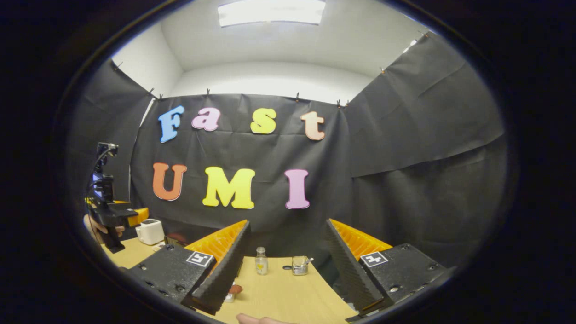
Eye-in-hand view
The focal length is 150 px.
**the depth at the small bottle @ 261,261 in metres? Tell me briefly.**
The small bottle @ 261,261 sits 0.5 m from the camera.

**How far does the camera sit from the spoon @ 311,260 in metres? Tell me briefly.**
The spoon @ 311,260 sits 0.5 m from the camera.

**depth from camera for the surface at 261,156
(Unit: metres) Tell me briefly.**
The surface at 261,156 sits 1.0 m from the camera.

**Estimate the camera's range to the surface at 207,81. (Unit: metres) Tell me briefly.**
The camera depth at the surface at 207,81 is 1.4 m.

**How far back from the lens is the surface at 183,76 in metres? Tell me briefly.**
The depth of the surface at 183,76 is 1.5 m.

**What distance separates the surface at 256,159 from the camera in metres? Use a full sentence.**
The surface at 256,159 appears at a camera distance of 1.0 m.

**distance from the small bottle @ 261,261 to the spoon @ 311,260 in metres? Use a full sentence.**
The spoon @ 311,260 lies at a distance from the small bottle @ 261,261 of about 0.2 m.

